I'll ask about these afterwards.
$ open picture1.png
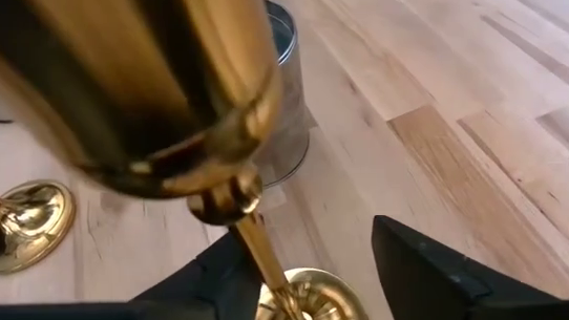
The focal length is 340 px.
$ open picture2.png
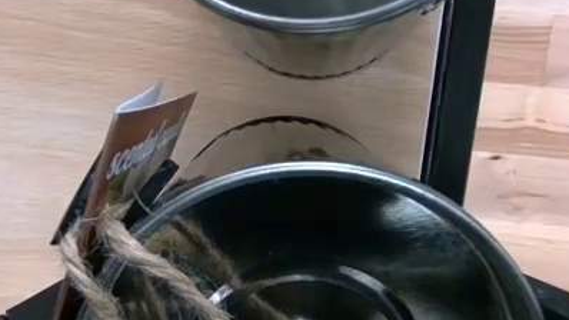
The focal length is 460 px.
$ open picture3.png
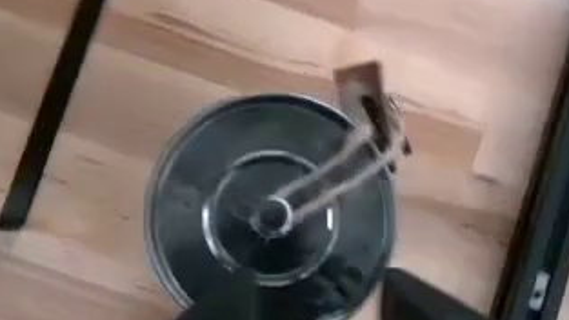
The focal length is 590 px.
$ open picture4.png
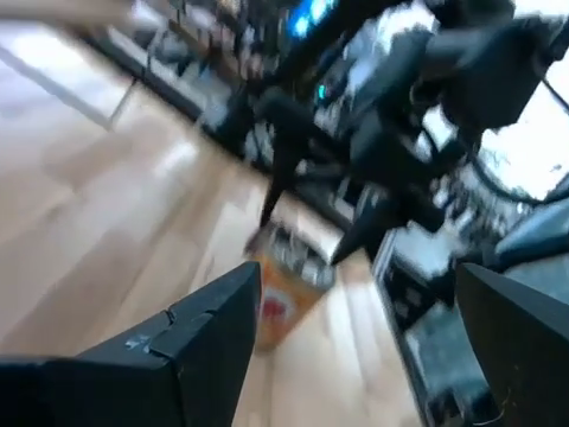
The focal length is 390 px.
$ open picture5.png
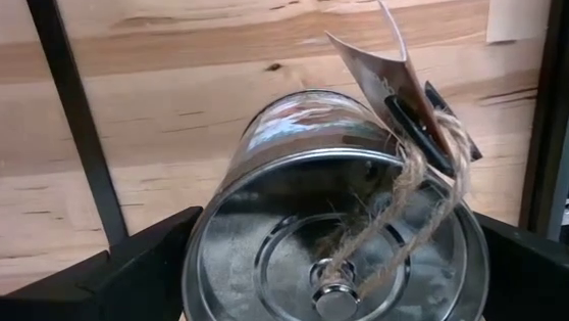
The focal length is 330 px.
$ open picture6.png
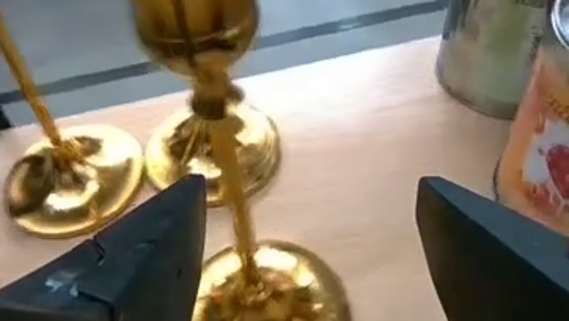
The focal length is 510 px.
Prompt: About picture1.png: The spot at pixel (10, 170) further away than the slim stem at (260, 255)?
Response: yes

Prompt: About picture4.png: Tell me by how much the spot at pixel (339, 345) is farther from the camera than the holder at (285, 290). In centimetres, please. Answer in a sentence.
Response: Along the depth axis, the spot at pixel (339, 345) lies beyond the holder at (285, 290) by 11.8 cm.

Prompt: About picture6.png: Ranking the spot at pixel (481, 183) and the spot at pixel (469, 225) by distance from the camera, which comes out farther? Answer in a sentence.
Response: Of the two, the spot at pixel (481, 183) and the spot at pixel (469, 225), the farther is the spot at pixel (481, 183).

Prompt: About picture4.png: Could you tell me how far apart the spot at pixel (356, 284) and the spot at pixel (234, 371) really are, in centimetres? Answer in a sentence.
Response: The direct distance between the spot at pixel (356, 284) and the spot at pixel (234, 371) works out to 57.6 cm.

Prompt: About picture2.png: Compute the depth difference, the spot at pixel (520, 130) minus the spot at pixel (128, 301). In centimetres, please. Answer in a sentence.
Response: Along the optical axis, the spot at pixel (520, 130) is offset behind the spot at pixel (128, 301) by 24.0 cm.

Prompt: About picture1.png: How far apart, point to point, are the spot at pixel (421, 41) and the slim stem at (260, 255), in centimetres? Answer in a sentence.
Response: The vector from the spot at pixel (421, 41) to the slim stem at (260, 255) has a length of 27.6 cm.

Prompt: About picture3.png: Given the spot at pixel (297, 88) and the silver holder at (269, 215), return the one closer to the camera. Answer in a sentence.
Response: Between the spot at pixel (297, 88) and the silver holder at (269, 215), the one closer to the camera is the silver holder at (269, 215).

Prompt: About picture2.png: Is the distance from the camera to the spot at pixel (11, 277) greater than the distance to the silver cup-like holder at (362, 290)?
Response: yes

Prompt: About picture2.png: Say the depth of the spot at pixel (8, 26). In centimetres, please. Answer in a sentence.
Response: The distance from the camera to the spot at pixel (8, 26) is 17.1 cm.

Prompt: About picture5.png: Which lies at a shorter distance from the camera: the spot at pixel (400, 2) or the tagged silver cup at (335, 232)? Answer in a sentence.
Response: Measured from the camera, the closer of the spot at pixel (400, 2) and the tagged silver cup at (335, 232) is the tagged silver cup at (335, 232).

